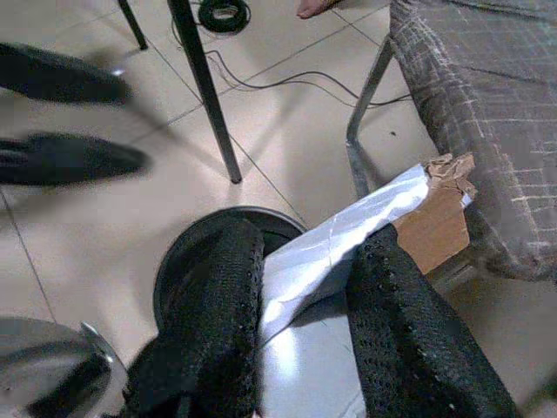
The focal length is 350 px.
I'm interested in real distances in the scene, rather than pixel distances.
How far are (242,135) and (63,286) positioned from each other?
1.727ft

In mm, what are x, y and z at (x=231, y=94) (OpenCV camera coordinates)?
(-126, -297, 946)

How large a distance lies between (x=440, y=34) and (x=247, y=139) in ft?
1.712

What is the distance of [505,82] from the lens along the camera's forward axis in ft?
1.312

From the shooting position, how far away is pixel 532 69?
41.0cm

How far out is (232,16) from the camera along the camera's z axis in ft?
3.441

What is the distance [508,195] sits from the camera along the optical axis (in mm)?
336

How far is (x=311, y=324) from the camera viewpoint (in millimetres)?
82

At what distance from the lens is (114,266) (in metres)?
0.761

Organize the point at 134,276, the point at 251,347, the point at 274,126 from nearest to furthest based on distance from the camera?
the point at 251,347 < the point at 134,276 < the point at 274,126

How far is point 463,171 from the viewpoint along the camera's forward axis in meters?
0.101

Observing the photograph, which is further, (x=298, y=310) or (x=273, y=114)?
(x=273, y=114)

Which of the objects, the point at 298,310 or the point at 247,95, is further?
the point at 247,95

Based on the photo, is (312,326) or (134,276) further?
(134,276)

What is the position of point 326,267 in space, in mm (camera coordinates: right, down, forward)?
(11, 14, 79)

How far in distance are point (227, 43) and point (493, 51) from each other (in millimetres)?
786

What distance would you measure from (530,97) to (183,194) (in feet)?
2.213

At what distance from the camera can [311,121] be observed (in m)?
0.892

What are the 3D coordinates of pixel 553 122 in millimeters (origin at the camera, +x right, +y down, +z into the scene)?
(291, -87, 371)

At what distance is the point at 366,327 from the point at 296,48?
1.044 meters

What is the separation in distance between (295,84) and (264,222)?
20.83 inches

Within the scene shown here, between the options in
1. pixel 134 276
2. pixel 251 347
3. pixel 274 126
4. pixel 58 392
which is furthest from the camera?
pixel 274 126

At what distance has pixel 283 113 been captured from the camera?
90.8cm
